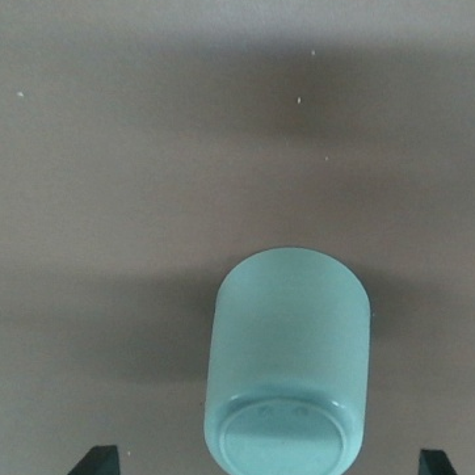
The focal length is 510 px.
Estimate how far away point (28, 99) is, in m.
0.201
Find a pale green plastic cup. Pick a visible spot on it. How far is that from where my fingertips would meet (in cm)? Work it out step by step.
Where the fingertips would meet: pixel (274, 461), depth ≈ 16.4 cm
Pale green plastic cup: pixel (288, 366), depth ≈ 17.4 cm
Forward = object depth - fingertip depth = 17.4 - 16.4 = 1.0 cm
Right of the fingertips ≈ 0.4 cm
Down from the fingertips ≈ -2.9 cm
Straight-line distance = √(forward² + right² + down²) = √(1.0² + 0.4² + (-2.9)²) = 3.1 cm
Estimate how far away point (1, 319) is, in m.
0.251
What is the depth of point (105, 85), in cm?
19.8
